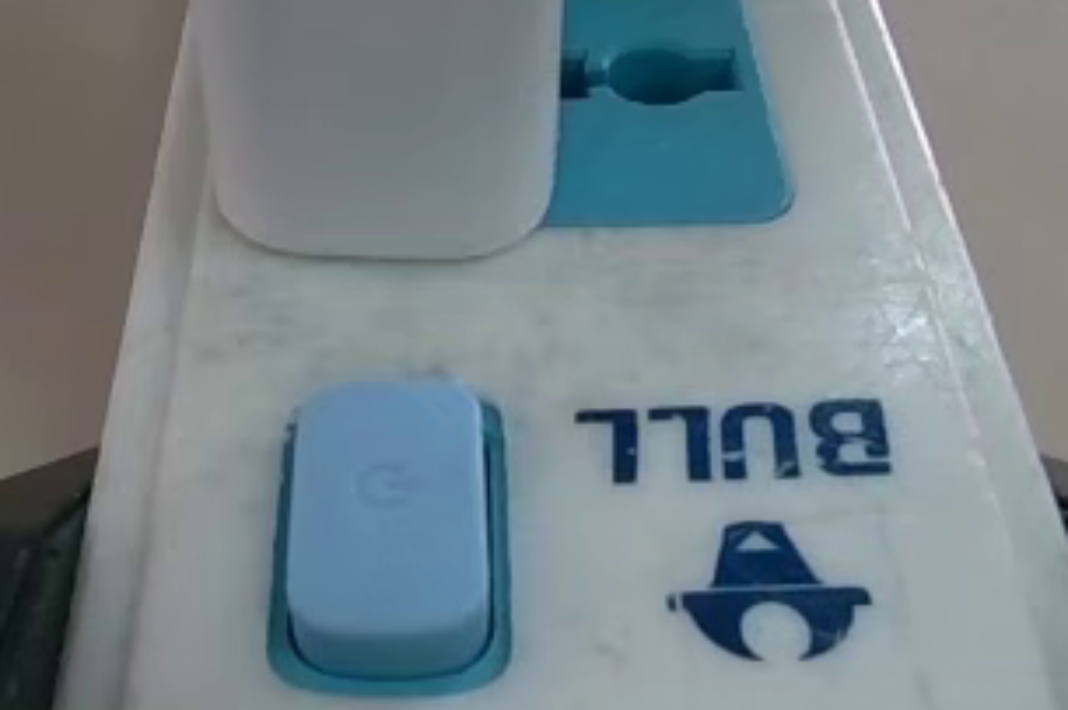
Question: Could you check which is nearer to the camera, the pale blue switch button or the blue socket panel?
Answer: The pale blue switch button.

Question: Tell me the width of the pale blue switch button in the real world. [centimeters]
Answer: 1.1 cm.

